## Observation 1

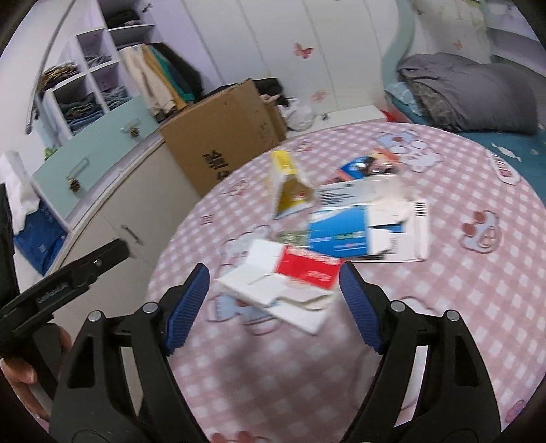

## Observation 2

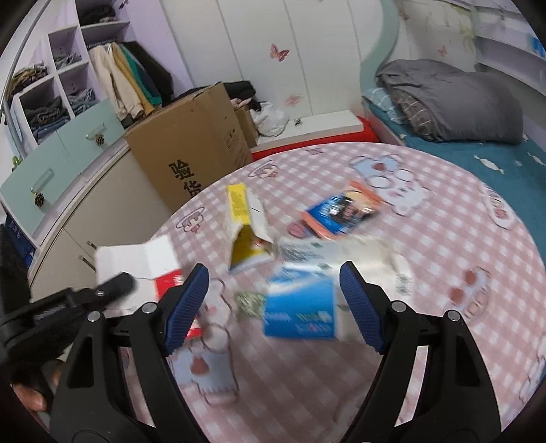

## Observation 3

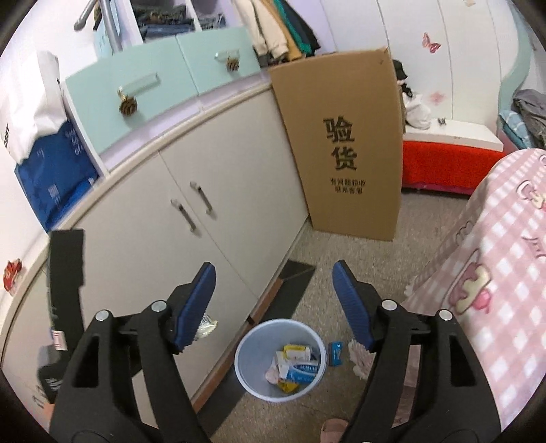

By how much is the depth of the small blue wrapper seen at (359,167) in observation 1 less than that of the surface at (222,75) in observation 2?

91.2 cm.

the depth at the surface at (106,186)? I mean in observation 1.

70.4 cm.

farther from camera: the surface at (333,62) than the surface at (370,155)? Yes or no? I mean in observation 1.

Yes.

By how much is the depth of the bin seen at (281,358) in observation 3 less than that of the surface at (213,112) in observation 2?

15.7 cm.

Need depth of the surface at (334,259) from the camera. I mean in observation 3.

93.8 cm.

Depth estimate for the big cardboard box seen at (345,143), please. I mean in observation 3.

71.3 cm.

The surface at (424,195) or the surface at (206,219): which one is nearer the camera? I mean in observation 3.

The surface at (206,219).

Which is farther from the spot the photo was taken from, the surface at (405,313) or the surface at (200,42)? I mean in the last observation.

The surface at (200,42).

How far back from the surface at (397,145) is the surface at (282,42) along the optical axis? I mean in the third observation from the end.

76.9 cm.

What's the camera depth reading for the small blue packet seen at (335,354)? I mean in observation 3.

59.5 cm.

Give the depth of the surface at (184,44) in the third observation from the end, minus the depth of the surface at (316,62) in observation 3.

48.2 cm.

